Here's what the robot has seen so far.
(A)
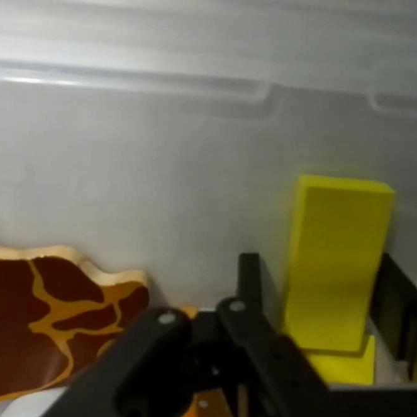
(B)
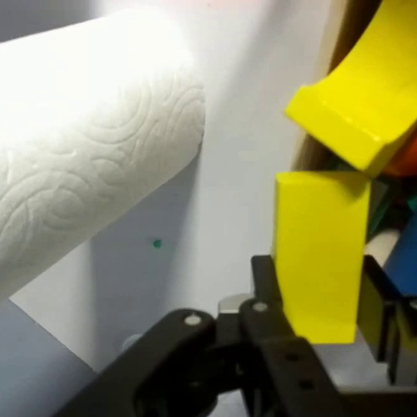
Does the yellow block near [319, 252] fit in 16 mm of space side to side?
No.

